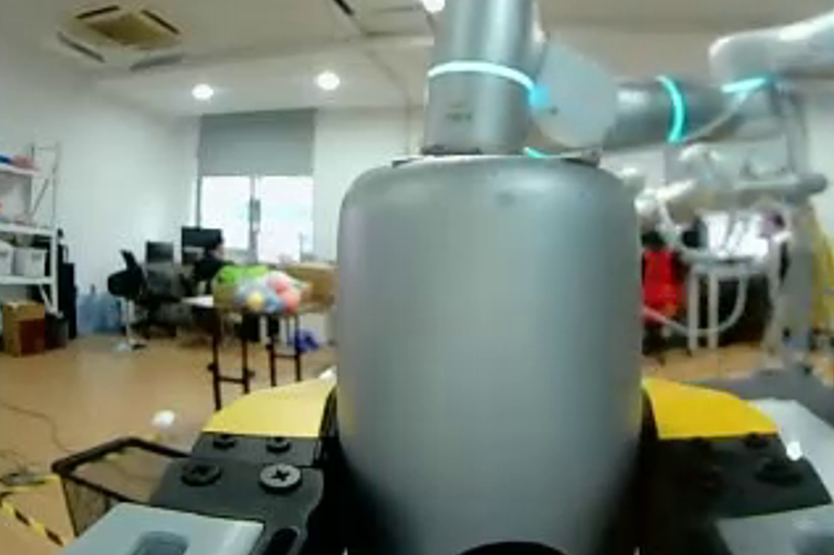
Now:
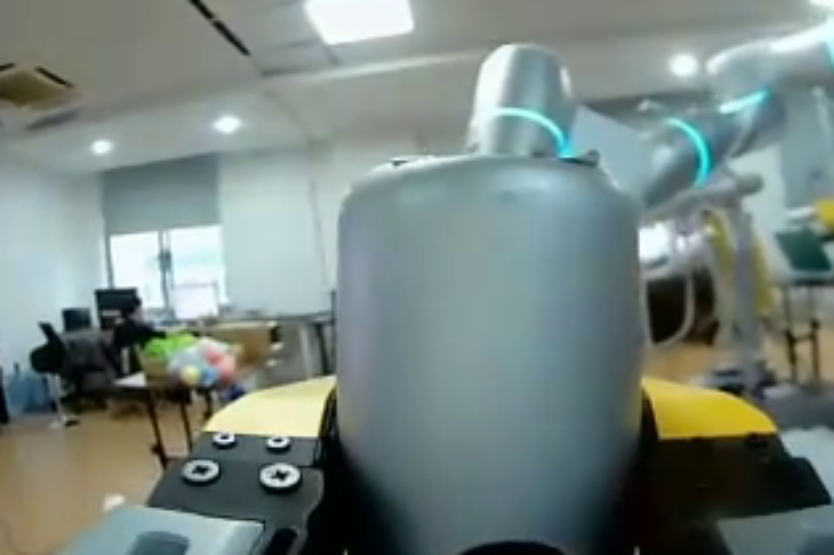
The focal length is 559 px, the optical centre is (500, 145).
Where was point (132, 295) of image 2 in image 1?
[216, 235]
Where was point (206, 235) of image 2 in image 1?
[297, 185]
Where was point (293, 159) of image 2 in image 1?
[390, 119]
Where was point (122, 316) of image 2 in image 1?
[203, 253]
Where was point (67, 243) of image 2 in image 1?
[159, 179]
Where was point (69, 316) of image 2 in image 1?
[152, 249]
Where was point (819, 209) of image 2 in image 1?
out of view
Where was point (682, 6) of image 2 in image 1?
[779, 4]
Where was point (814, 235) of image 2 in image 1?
out of view
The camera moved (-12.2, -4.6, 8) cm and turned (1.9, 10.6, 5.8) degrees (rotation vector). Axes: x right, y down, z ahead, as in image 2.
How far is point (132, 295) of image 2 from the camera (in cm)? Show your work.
Match in image 1: (216, 235)
Lens distortion: too large to triangulate
Estimated depth: about 415.2 cm
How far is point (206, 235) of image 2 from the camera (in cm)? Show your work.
Match in image 1: (297, 185)
Lens distortion: too large to triangulate
Estimated depth: about 465.4 cm
